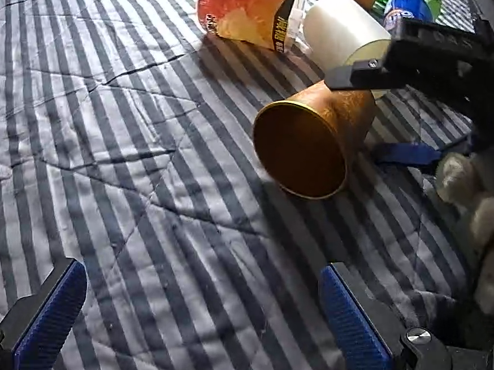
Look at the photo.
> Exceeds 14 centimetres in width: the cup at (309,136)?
No
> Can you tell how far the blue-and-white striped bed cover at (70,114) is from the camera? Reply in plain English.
Along the camera's viewing axis, the blue-and-white striped bed cover at (70,114) is 30.3 centimetres out.
